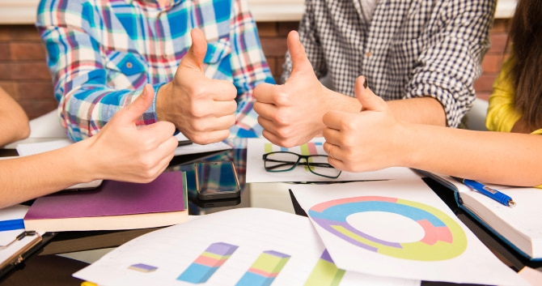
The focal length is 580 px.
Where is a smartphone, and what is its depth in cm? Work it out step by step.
Position in the image: (218, 202)
Edges: (195, 203), (240, 201)
Span in the image = √((240 - 195)² + (203 - 201)²) = 45 px
True span ≈ 6.3 cm
Depth = focal length · true span / span in the image = 580 · 6.3 / 45 = 81.2 cm
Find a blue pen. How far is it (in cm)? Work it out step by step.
Position in the image: (489, 192)
Edges: (454, 177), (514, 204)
Span in the image = √((514 - 454)² + (204 - 177)²) = 66 px
True span ≈ 9.1 cm
Depth = focal length · true span / span in the image = 580 · 9.1 / 66 = 80.0 cm
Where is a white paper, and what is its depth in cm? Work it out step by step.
Position in the image: (302, 171)
Edges: (247, 160), (418, 176)
Span in the image = √((418 - 247)² + (176 - 160)²) = 172 px
True span ≈ 27.0 cm
Depth = focal length · true span / span in the image = 580 · 27.0 / 172 = 91.0 cm
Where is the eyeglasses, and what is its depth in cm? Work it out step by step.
Position in the image: (295, 161)
Edges: (262, 158), (340, 170)
Span in the image = √((340 - 262)² + (170 - 158)²) = 79 px
True span ≈ 12.7 cm
Depth = focal length · true span / span in the image = 580 · 12.7 / 79 = 93.2 cm
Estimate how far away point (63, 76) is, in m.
1.166
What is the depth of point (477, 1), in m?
1.179
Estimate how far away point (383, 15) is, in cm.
131.8
